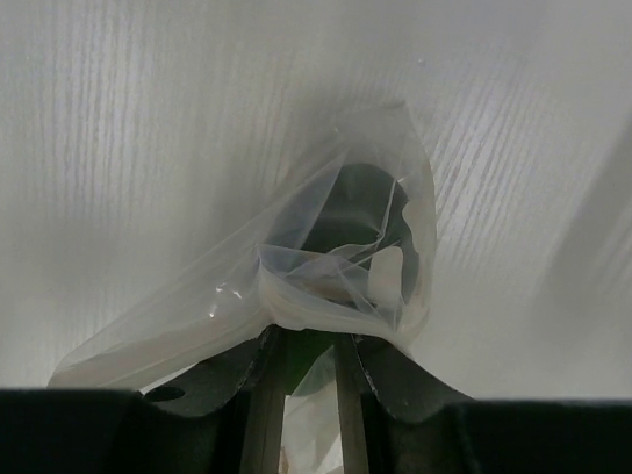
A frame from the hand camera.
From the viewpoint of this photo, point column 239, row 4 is 16.9 centimetres away.
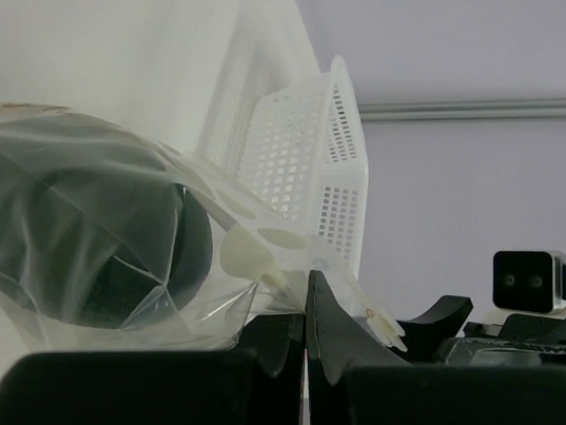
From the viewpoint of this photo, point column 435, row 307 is 26.8 centimetres away.
